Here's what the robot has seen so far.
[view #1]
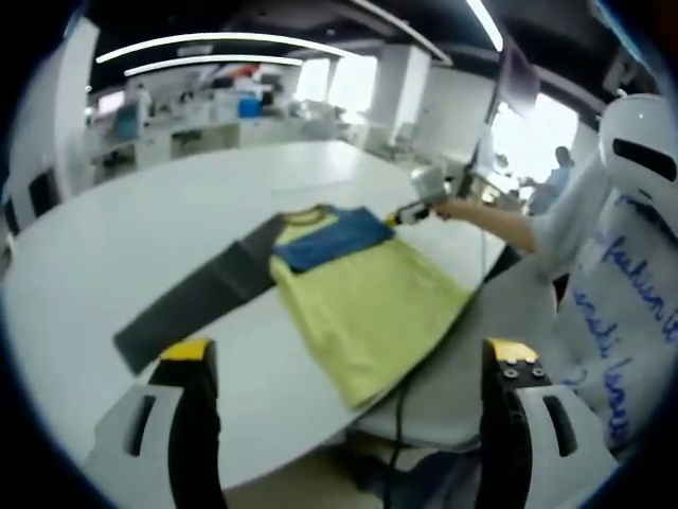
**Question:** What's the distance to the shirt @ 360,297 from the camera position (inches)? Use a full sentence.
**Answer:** From where the picture was taken, the shirt @ 360,297 is about 15.0 in away.

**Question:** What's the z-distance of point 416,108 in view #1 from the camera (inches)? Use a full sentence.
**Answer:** From the look of it, point 416,108 in view #1 is 159.4 in from the camera.

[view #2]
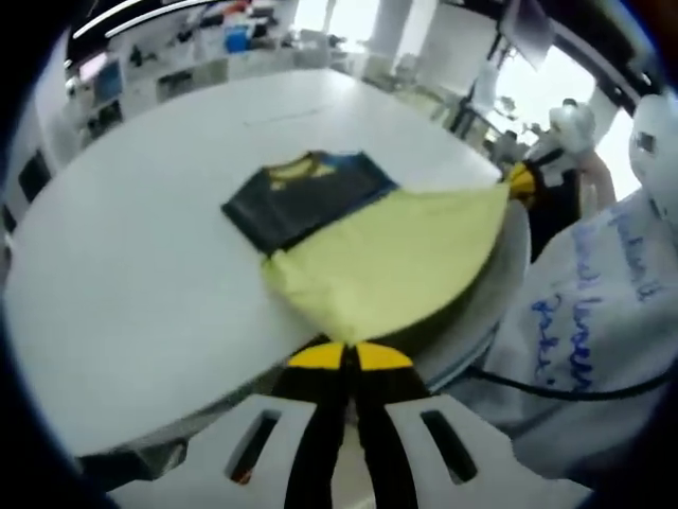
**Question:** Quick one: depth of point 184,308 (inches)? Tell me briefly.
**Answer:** Point 184,308 sits 10.1 in from the camera.

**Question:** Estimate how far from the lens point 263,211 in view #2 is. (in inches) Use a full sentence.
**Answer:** Looking through the camera, point 263,211 in view #2 is about 14.2 in away.

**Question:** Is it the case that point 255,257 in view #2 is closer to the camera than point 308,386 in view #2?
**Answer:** no

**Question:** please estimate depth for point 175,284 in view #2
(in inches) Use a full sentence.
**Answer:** Seen from the camera, point 175,284 in view #2 lies at a depth of 10.6 in.

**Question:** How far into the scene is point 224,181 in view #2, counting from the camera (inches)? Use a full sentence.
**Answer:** In camera coordinates, point 224,181 in view #2 has a depth of 15.8 in.

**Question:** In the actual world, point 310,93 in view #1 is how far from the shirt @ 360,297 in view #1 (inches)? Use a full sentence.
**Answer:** The distance separating point 310,93 in view #1 and the shirt @ 360,297 in view #1 is roughly 247.1 in.

